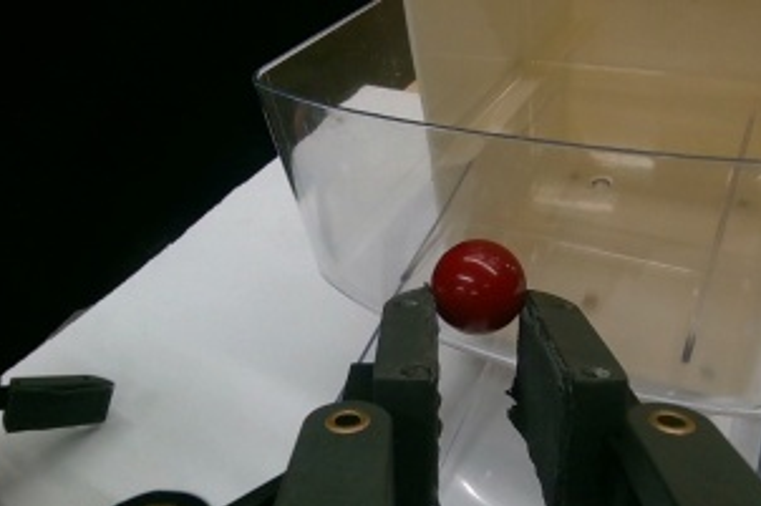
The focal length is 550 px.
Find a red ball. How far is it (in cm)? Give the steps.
Position in the image: (480, 278)
Opposite edges: (432, 286), (525, 286)
Apparent span = 525 - 432 = 93 px
True span ≈ 1.8 cm
Depth = focal length × true span / apparent span = 550 × 1.8 / 93 = 10.6 cm
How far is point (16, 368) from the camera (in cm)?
30.3
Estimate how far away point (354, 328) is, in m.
0.292
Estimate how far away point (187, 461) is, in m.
0.249
